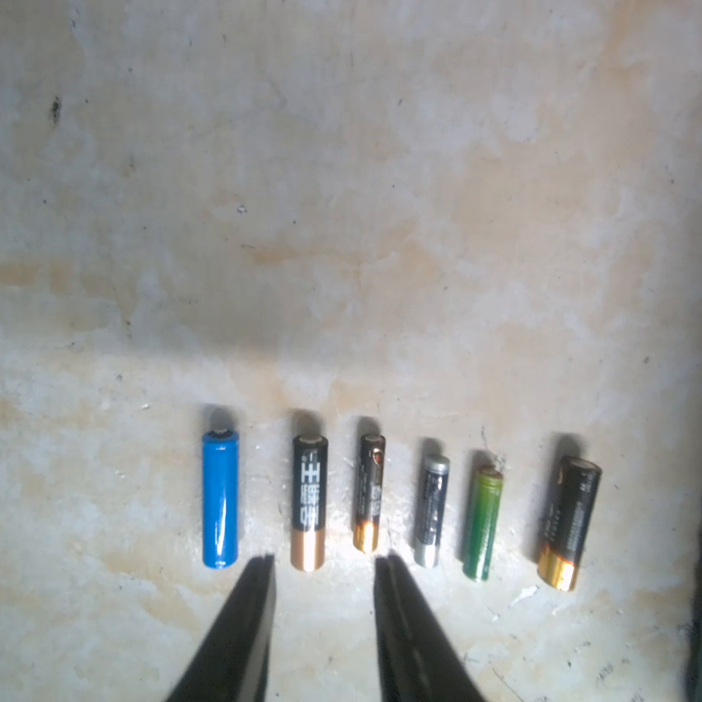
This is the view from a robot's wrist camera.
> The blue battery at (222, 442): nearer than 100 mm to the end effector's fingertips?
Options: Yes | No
Yes
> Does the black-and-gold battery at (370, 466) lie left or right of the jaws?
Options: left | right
right
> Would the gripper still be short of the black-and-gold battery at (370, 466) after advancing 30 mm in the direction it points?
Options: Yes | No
Yes
